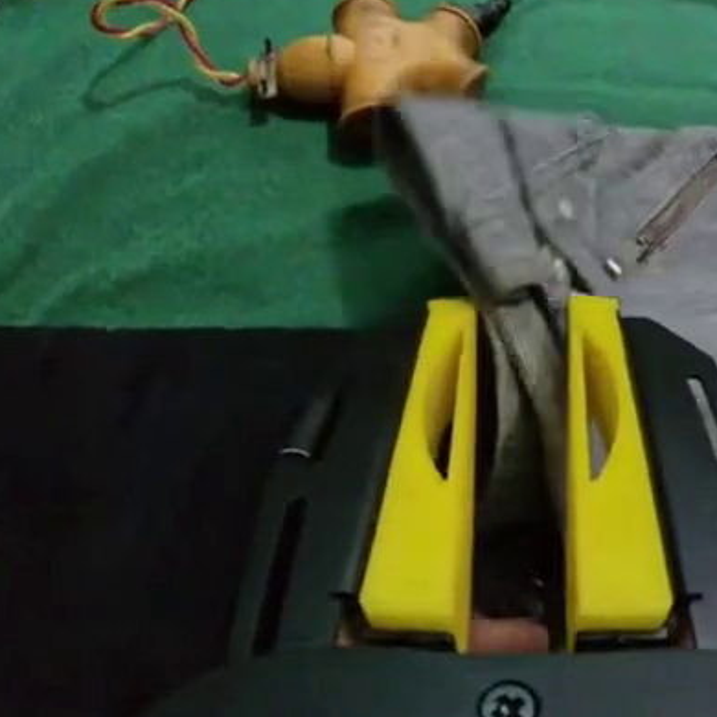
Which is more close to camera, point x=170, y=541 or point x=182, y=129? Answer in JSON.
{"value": "point x=170, y=541"}
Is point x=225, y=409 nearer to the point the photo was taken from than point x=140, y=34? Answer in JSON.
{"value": true}
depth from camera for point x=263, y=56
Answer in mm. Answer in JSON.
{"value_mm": 292}
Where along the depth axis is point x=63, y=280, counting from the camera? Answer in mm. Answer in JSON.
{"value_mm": 286}
